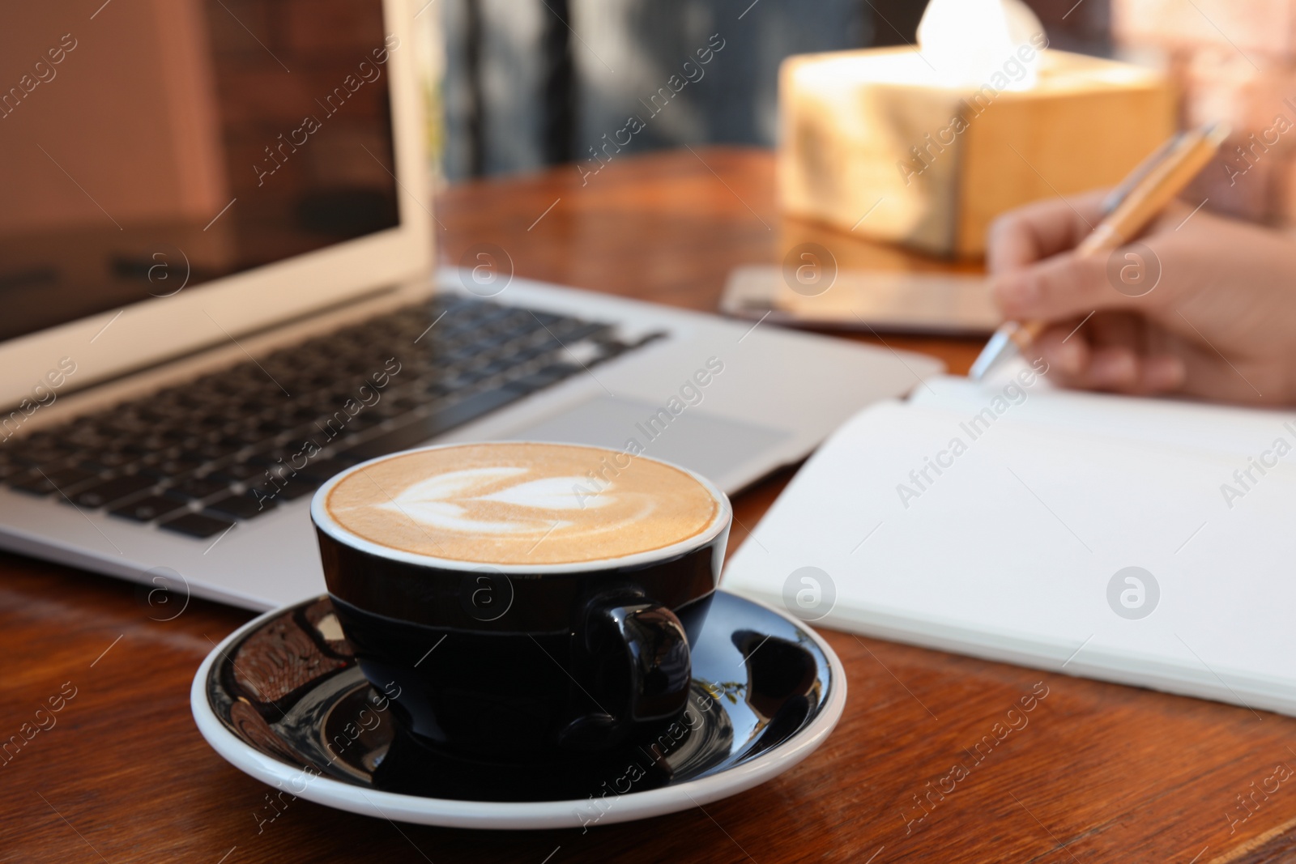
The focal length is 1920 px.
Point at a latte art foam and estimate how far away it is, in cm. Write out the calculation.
Position in the image: (522, 505)
Edge pixels: (324, 501), (717, 505)
Span in the image = sqrt((717 - 324)**2 + (505 - 501)**2) = 393 px
True span ~ 9.1 cm
Distance from the camera = focal length * true span / span in the image = 1920 * 9.1 / 393 = 44.5 cm
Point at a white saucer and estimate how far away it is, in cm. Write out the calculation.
Position in the image: (326, 695)
Edge pixels: (201, 731), (833, 725)
Span in the image = sqrt((833 - 201)**2 + (731 - 725)**2) = 632 px
True span ~ 14.3 cm
Distance from the camera = focal length * true span / span in the image = 1920 * 14.3 / 632 = 43.4 cm
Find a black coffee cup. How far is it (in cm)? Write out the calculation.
Position in the image: (525, 636)
Edge pixels: (343, 628), (688, 648)
Span in the image = sqrt((688 - 343)**2 + (648 - 628)**2) = 346 px
True span ~ 7.6 cm
Distance from the camera = focal length * true span / span in the image = 1920 * 7.6 / 346 = 42.2 cm
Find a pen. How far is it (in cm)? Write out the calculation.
Position in the image: (1121, 222)
Edge pixels: (971, 377), (1217, 123)
Span in the image = sqrt((1217 - 971)**2 + (377 - 123)**2) = 354 px
True span ~ 13.8 cm
Distance from the camera = focal length * true span / span in the image = 1920 * 13.8 / 354 = 74.8 cm
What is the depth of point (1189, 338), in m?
0.770
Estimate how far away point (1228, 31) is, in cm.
142.9
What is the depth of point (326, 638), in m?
0.472
